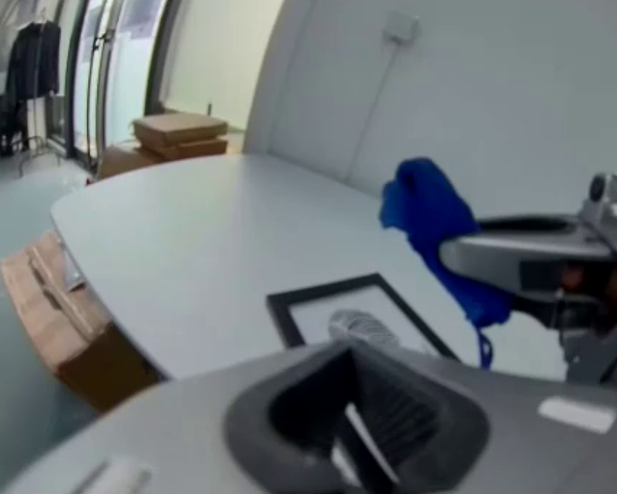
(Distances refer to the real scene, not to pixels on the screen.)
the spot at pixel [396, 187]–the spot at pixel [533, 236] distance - 87 millimetres
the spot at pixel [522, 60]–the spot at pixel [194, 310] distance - 892 millimetres
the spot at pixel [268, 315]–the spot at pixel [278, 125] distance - 643 millimetres
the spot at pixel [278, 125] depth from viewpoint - 654 millimetres
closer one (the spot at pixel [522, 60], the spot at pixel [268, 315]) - The spot at pixel [268, 315]
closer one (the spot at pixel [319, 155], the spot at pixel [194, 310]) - The spot at pixel [194, 310]
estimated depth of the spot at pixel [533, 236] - 83 millimetres
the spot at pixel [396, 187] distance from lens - 122 millimetres
